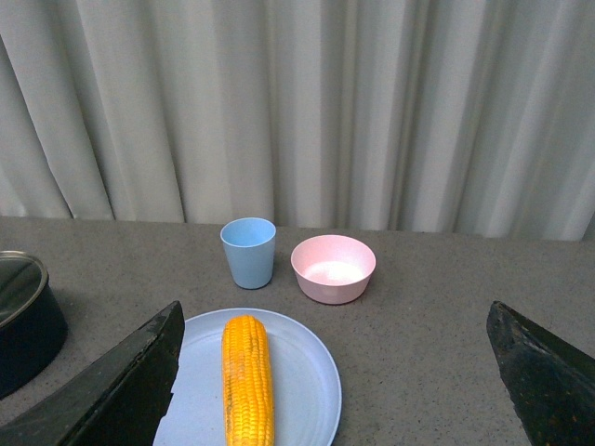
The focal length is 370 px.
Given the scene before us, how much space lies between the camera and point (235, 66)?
1.808ft

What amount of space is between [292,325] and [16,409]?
302 millimetres

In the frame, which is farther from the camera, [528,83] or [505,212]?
[505,212]

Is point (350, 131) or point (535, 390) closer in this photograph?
point (535, 390)

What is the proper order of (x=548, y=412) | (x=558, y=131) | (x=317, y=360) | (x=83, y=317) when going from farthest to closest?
(x=558, y=131)
(x=83, y=317)
(x=317, y=360)
(x=548, y=412)

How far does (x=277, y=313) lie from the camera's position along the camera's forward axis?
1.466 ft

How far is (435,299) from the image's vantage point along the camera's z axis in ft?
1.68

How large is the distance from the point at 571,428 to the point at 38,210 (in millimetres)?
860

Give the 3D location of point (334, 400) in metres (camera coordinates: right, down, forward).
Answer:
(0.035, 0.169, 0.358)

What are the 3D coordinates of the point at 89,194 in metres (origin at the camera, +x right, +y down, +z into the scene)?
(-0.389, -0.061, 0.686)

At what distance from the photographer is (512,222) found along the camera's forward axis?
26.05 inches

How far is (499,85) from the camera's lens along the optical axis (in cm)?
57.7

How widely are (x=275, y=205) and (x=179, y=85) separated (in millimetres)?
264

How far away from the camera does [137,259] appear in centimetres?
60.2

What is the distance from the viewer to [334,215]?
699 millimetres

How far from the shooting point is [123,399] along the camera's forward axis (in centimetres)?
7.1

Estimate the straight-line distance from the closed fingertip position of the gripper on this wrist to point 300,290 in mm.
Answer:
438

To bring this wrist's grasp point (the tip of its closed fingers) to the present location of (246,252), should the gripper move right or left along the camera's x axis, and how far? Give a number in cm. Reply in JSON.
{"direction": "left", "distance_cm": 7.5}

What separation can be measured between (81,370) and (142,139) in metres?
0.37

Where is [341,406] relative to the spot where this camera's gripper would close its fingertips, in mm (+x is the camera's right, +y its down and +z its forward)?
(37, 161, 276)

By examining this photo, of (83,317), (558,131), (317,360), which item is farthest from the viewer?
(558,131)

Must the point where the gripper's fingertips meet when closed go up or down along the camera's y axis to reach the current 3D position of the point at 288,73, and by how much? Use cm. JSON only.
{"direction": "up", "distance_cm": 26.2}

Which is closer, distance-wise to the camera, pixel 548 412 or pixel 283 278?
pixel 548 412

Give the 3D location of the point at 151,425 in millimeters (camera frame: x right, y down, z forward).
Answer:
(-33, 45, 83)

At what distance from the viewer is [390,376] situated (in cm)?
40.6

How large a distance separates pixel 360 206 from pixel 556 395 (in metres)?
0.62

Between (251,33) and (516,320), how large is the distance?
55.6 centimetres
